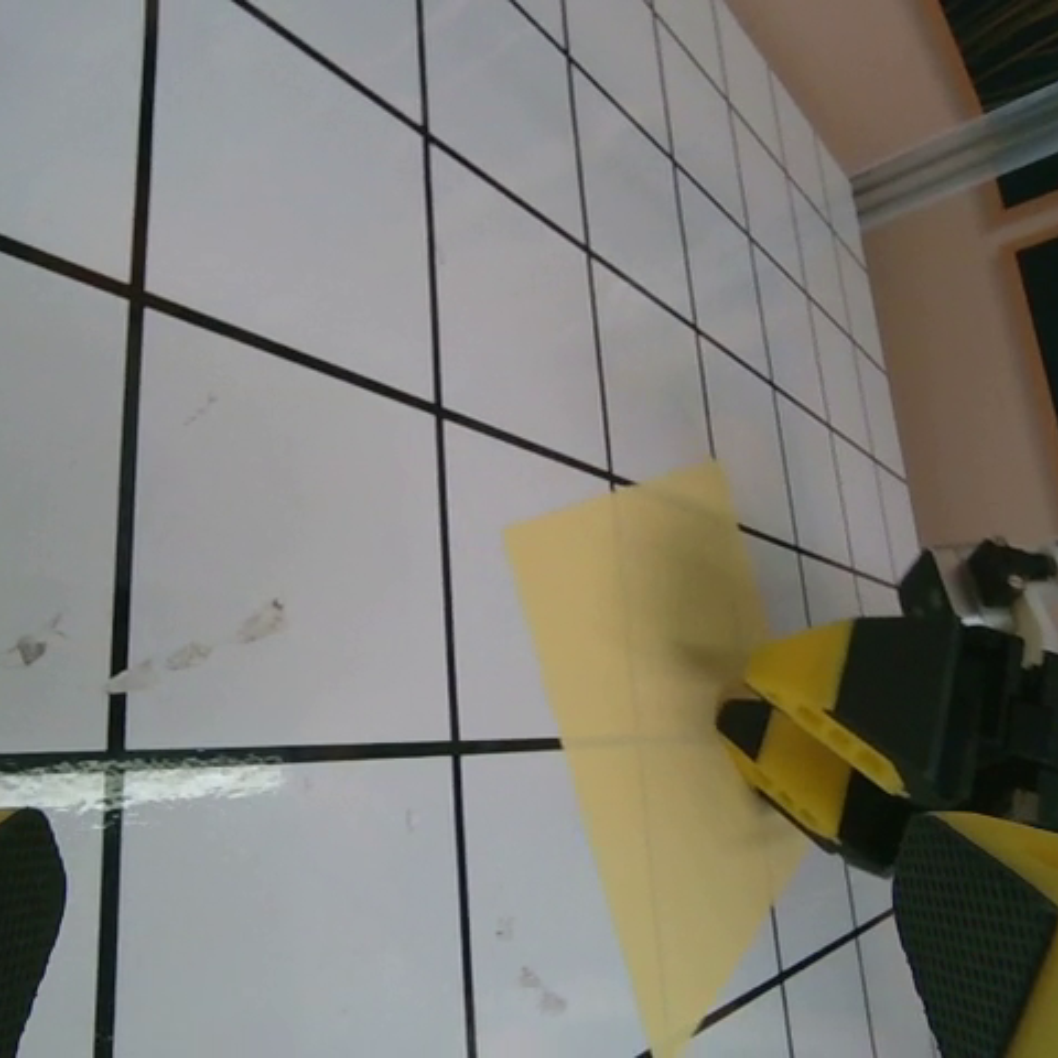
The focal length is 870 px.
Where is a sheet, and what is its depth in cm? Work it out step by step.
Pixel: (646, 684)
Edge pixels: (610, 494), (742, 956)
Apparent size = √((742 - 610)² + (956 - 494)²) = 480 px
Real size ≈ 18.9 cm
Distance = focal length × real size / apparent size = 870 × 18.9 / 480 = 34.3 cm
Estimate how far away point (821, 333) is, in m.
0.62
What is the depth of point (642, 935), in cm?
29.2
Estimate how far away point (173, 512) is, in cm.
18.9
